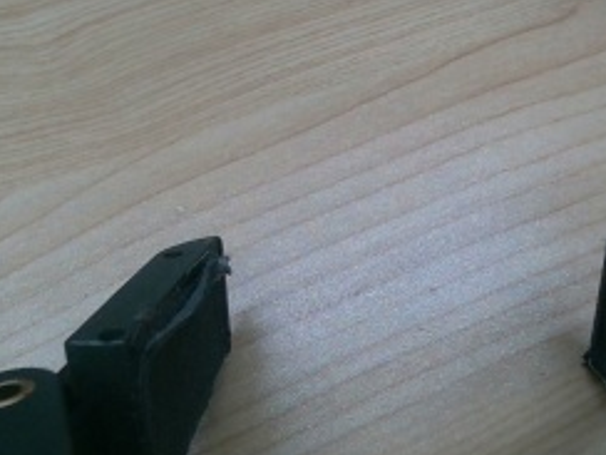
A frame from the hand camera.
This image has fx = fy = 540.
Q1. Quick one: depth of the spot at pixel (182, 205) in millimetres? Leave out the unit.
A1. 127

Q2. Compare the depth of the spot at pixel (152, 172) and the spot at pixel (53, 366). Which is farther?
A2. spot at pixel (152, 172)

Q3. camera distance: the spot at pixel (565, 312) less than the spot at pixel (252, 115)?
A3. Yes

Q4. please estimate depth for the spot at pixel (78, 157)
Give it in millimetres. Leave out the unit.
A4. 135

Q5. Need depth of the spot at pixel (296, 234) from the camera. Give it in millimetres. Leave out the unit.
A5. 123

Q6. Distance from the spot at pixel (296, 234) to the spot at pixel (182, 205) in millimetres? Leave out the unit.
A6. 27

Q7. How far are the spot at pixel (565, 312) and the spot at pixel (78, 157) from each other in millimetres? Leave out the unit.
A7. 118

